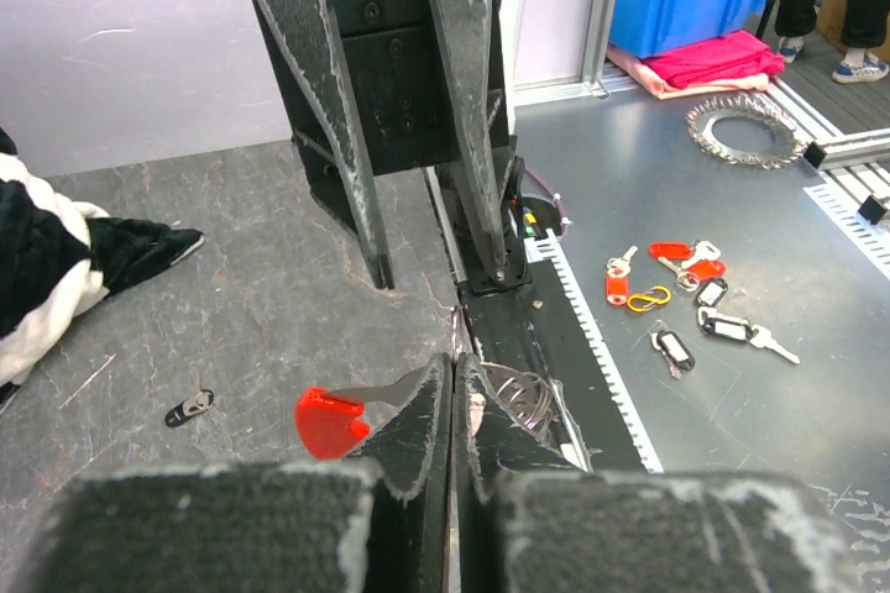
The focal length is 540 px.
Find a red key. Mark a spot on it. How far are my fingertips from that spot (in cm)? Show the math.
Where the fingertips would meet: at (453, 365), depth ≈ 14.9 cm
Red key: at (661, 250), depth ≈ 61.9 cm
Forward = object depth - fingertip depth = 61.9 - 14.9 = 47.0 cm
Right of the fingertips ≈ 23.5 cm
Down from the fingertips ≈ -7.4 cm
Straight-line distance = √(forward² + right² + down²) = √(47.0² + 23.5² + (-7.4)²) = 53.1 cm
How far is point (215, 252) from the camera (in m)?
0.65
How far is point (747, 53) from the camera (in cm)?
83.0
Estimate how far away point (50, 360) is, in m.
0.56
